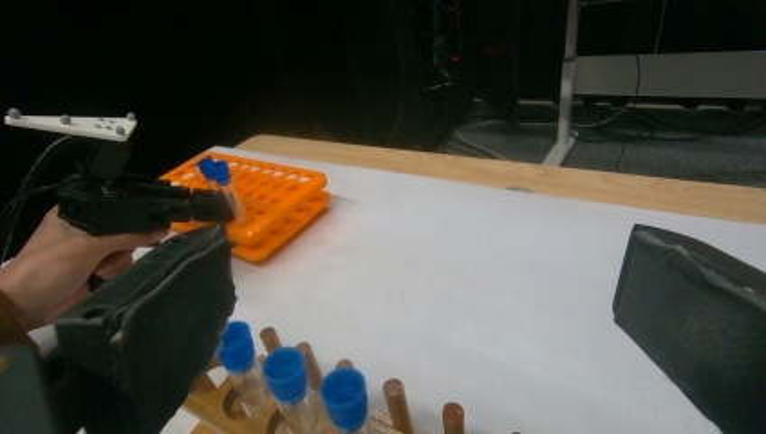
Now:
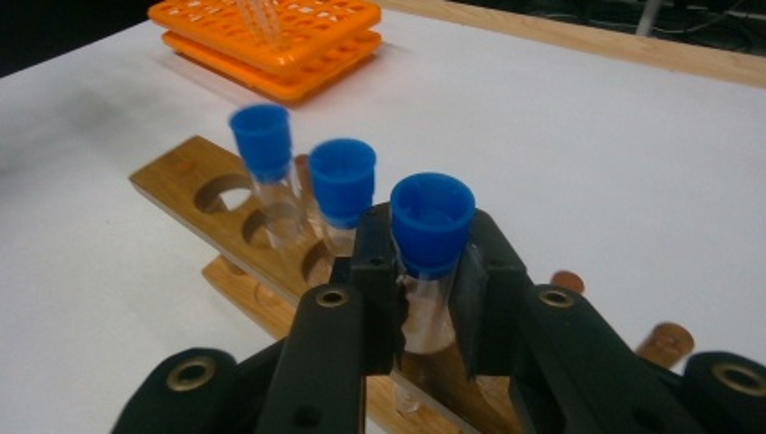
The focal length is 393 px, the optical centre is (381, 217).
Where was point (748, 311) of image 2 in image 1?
[622, 398]
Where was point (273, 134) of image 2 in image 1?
[240, 346]
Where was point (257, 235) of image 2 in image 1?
[234, 406]
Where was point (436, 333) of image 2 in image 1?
out of view
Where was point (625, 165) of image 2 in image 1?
[527, 283]
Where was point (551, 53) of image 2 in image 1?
[465, 191]
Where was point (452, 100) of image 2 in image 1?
[391, 242]
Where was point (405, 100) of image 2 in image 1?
[353, 247]
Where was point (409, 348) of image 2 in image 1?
out of view
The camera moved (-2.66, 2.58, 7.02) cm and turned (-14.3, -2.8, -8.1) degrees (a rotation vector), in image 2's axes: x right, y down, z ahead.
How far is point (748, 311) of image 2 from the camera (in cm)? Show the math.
Same point in image 1: (622, 398)
Lens distortion: small
With the camera's turn undone = (622, 398) rotated by (14.3, 2.8, 8.1) degrees = (607, 323)
Disparity in x = 607 − 748 = -141 px
Pixels from centre = 607 − 381 = 226 px
Depth = (focal length × move right − pixels from centre × move ahead) / disparity = (393 × (-2.66) − 226 × 7.02) / (-141) = (-1045.38 − 1586.52) / (-141) = -2631.9 / (-141) = 18.7 cm
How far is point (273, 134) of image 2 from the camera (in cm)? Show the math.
Same point in image 1: (240, 346)
Lens distortion: small
With the camera's turn undone = (240, 346) rotated by (14.3, 2.8, 8.1) degrees = (258, 224)
Disparity in y = 224 − 134 = 90 px
Pixels from centre = 224 − 217 = 7 px
Depth = (focal length × move down − pixels from centre × move ahead) / disparity = (393 × 2.58 − 7 × 7.02) / 90 = (1013.94 − 49.14) / 90 = 964.8 / 90 = 10.7 cm
